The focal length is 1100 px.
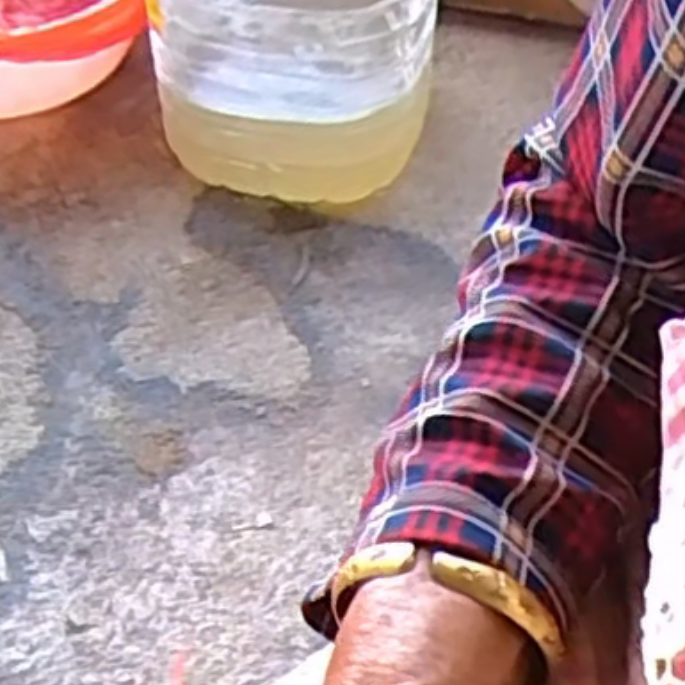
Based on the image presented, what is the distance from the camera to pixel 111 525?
81.8cm

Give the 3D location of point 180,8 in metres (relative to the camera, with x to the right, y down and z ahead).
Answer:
(-0.129, -0.265, 0.924)

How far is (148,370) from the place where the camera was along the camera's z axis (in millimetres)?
914

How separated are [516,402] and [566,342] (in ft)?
0.089

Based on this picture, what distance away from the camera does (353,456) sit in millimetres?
868

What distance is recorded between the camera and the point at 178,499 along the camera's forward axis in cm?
83.6

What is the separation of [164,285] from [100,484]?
0.673 feet

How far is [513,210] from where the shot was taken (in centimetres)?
35.6

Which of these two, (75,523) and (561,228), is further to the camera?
(75,523)

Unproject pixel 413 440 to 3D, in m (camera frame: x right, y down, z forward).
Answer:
(0.020, 0.027, 0.305)

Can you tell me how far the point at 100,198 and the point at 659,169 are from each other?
2.736 ft

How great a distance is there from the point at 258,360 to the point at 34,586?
263mm

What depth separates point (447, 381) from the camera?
12.47 inches

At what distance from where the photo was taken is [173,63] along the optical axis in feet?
3.227

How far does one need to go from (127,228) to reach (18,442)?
0.239 metres

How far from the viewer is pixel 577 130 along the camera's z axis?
13.18 inches

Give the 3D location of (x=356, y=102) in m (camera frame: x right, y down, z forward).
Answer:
(0.013, -0.201, 0.962)

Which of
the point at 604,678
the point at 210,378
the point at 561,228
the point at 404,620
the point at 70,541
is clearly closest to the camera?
the point at 404,620

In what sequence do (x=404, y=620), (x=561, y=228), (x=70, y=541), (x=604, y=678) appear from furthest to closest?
(x=70, y=541)
(x=561, y=228)
(x=604, y=678)
(x=404, y=620)

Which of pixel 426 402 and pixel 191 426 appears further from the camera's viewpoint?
pixel 191 426

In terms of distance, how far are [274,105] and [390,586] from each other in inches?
28.95

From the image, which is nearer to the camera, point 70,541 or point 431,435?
point 431,435

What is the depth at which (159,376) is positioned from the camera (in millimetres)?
911
